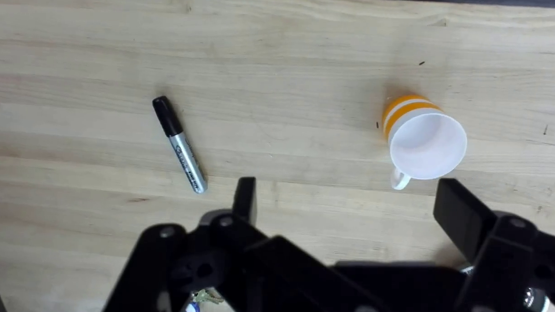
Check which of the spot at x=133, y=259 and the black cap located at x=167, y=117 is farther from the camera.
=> The black cap located at x=167, y=117
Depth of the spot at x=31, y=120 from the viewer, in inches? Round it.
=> 19in
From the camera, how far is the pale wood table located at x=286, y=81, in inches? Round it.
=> 16in
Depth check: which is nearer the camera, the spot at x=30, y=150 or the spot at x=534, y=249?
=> The spot at x=534, y=249
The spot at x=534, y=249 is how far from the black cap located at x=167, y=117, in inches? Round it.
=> 16in
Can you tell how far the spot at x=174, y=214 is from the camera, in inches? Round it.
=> 20in
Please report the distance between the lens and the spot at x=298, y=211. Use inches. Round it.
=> 19in
